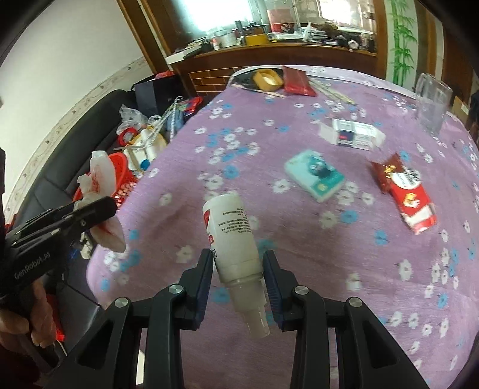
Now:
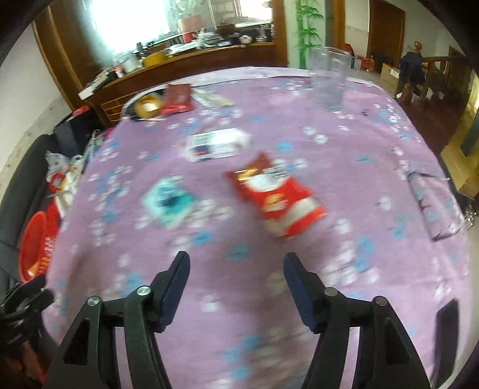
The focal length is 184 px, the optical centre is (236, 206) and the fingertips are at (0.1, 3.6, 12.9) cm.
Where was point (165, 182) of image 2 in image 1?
[313, 154]
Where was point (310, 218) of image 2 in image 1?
[429, 221]
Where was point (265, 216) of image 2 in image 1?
[403, 210]
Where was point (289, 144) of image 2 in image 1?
[407, 155]
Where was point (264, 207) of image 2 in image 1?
[404, 202]
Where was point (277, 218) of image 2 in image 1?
[411, 214]
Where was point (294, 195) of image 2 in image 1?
[424, 198]
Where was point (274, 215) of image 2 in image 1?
[410, 211]
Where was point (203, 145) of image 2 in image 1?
[348, 131]
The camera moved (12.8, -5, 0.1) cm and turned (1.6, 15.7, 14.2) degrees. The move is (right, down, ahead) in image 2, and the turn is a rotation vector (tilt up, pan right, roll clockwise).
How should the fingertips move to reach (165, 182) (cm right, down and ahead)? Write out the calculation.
Match in image 1: (313, 154)
Lens distortion: too large to triangulate
Estimated depth ~ 26.4 cm
Right of the camera ~ -10.7 cm
Down from the camera ~ -3.6 cm
Offset = (right, down, depth) - fingertips = (-10.7, -3.6, 26.4) - (0.1, 3.6, 12.9) = (-10.8, -7.2, 13.5) cm
Would the fingertips close on that exact spot? no
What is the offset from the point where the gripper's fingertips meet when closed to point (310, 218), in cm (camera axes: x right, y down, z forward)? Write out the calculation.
Match in image 1: (429, 221)
Lens distortion: too large to triangulate
Estimated depth ~ 20.7 cm
Right of the camera ~ 8.8 cm
Down from the camera ~ 1.4 cm
Offset = (right, down, depth) - fingertips = (8.8, 1.4, 20.7) - (0.1, 3.6, 12.9) = (8.7, -2.2, 7.8) cm
Would the fingertips close on that exact spot? no
